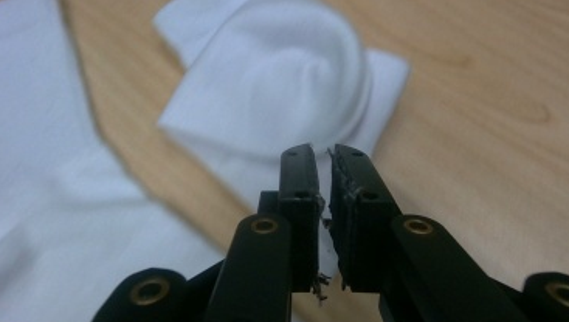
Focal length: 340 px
**Which is more close to camera, the folded sock near (x=278, y=73) or pixel (x=468, y=294)? Use a full sentence.**
For the folded sock near (x=278, y=73) versus pixel (x=468, y=294), closer to the camera is pixel (x=468, y=294).

**dist pixel (x=67, y=311) to the folded sock near (x=278, y=73)? Use a full sentence.**
From pixel (x=67, y=311) to the folded sock near (x=278, y=73) it is 11.7 cm.

**For this image, determine the depth of pixel (x=453, y=127). Use a full sentence.**
Relative to the camera, pixel (x=453, y=127) sits at a depth of 14.8 cm.

**I want to know how far pixel (x=67, y=311) is from the camera. Use a full sentence.**
From the look of it, pixel (x=67, y=311) is 12.2 cm from the camera.

**Could you estimate how far pixel (x=113, y=0) is from the camera? Use a full sentence.**
Pixel (x=113, y=0) is at a depth of 17.7 cm.

**How much distance separates the camera from pixel (x=53, y=260)? Use a full sentence.**
From the viewpoint of this photo, pixel (x=53, y=260) is 12.8 cm away.

**What distance is pixel (x=19, y=268) from the camera at? Use a full sentence.**
The camera is separated from pixel (x=19, y=268) by 12.6 cm.

